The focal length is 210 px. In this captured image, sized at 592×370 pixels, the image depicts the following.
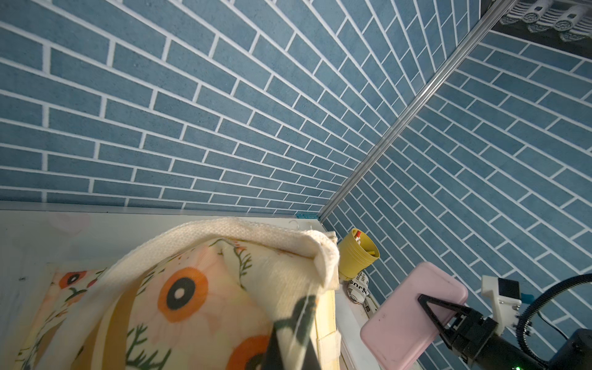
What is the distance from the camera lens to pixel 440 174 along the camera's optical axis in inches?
28.02

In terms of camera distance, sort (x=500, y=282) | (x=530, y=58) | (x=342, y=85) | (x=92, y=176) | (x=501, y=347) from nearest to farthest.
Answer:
(x=501, y=347)
(x=500, y=282)
(x=92, y=176)
(x=342, y=85)
(x=530, y=58)

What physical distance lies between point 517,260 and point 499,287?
364 millimetres

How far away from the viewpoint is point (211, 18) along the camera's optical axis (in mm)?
327

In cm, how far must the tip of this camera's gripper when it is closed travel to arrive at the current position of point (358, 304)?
68.8

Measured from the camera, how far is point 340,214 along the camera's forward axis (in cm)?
95.5

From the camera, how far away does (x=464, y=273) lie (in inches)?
25.54

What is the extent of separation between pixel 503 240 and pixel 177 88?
90.1cm

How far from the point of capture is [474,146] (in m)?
0.66

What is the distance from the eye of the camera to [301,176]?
737 millimetres

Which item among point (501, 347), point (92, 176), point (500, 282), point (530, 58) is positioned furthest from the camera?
point (530, 58)

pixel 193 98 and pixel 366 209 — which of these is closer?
pixel 193 98

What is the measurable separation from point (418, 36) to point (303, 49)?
1.225ft

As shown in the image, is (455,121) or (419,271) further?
(455,121)

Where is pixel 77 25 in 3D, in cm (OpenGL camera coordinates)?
(-27.3, 21.0, -26.8)

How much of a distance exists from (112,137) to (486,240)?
3.184ft

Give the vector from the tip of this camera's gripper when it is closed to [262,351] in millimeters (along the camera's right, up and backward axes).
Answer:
(-10, -5, 15)

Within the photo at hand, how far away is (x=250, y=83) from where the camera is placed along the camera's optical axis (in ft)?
1.40

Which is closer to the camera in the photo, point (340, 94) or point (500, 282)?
point (500, 282)

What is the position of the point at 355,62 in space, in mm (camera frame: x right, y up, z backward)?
(167, 320, -519)

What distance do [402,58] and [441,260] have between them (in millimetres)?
606

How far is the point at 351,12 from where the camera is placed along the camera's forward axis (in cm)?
42.9

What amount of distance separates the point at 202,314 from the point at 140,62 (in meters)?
0.39

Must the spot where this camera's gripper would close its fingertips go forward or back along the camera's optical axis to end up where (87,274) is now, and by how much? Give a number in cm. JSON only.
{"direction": "forward", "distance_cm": 23.5}

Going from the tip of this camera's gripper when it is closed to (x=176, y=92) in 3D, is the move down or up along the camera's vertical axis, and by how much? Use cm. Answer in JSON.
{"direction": "up", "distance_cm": 22.8}

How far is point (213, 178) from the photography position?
54.3 cm

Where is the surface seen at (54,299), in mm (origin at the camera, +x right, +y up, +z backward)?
(-332, -132, -290)
